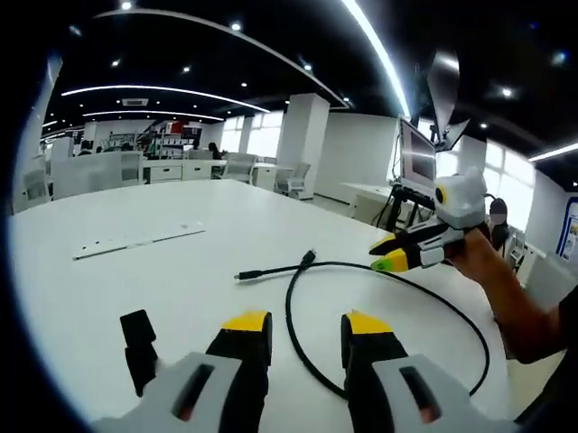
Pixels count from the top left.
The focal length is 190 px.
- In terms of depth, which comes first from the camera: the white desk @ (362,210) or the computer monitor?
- the computer monitor
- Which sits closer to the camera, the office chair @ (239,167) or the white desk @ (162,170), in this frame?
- the white desk
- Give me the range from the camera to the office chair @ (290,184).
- approximately 3.255 m
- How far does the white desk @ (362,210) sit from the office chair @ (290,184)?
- approximately 1.447 m
